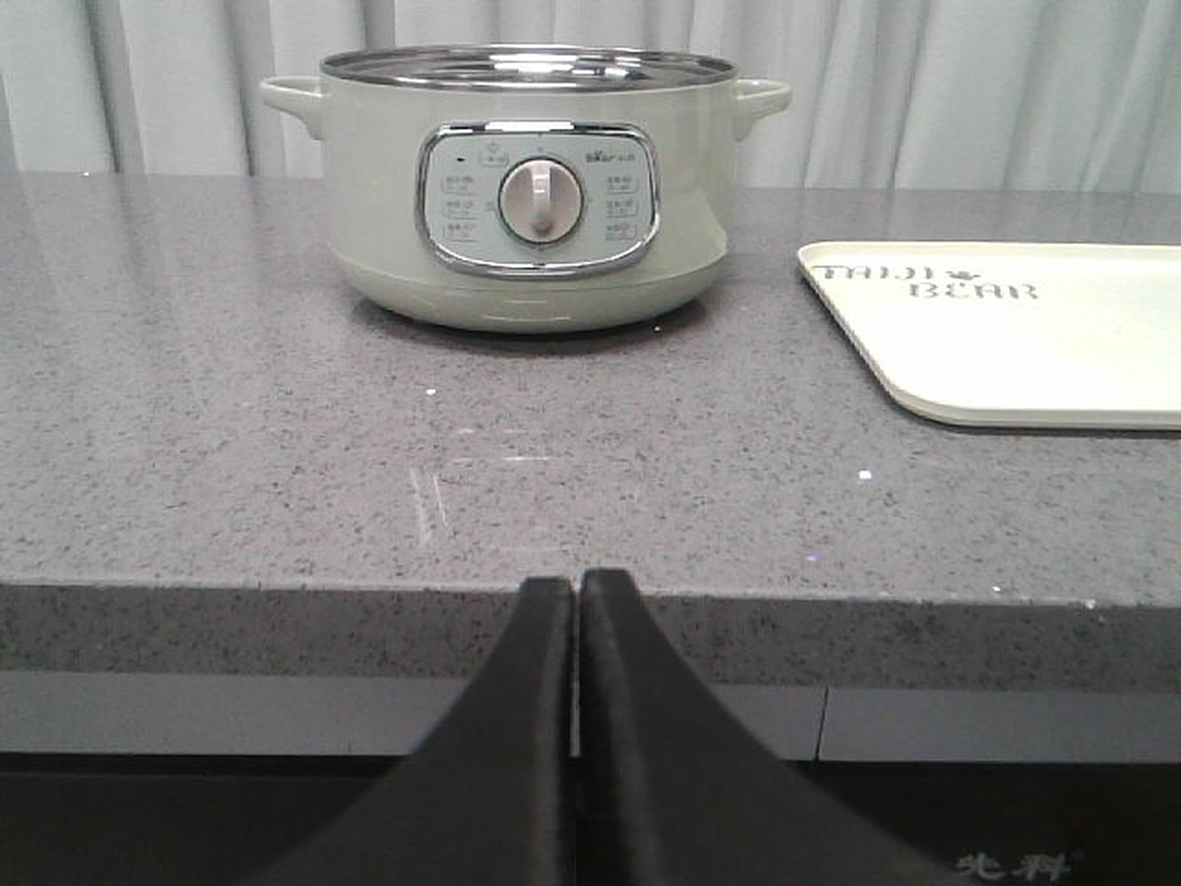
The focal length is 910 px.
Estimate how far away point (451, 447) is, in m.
0.390
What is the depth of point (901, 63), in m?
0.846
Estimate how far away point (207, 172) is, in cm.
89.1
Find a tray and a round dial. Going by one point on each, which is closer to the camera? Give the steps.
Tray: at (978, 333), depth ≈ 51.0 cm
Round dial: at (539, 189), depth ≈ 42.9 cm
Comparison: 42.9 < 51.0
Closer to the camera: round dial
